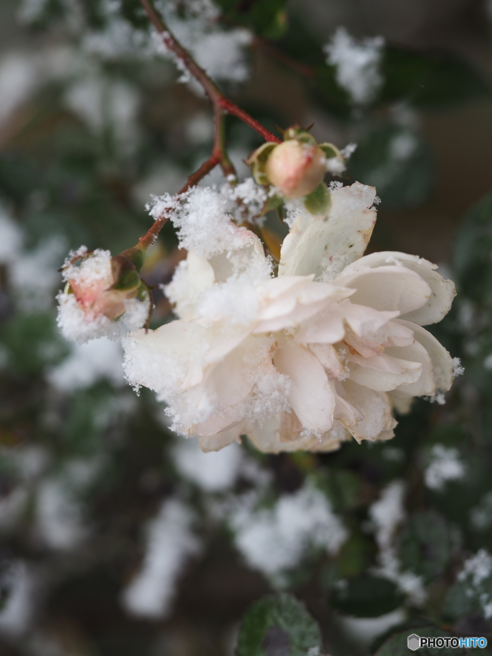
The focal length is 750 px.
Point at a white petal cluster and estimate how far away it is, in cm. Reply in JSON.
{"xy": [294, 332], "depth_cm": 14.2}
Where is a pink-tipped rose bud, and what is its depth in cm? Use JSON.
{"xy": [101, 295], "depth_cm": 13.3}
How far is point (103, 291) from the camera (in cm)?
13.3
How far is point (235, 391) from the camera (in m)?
0.136
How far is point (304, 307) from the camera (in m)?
0.127
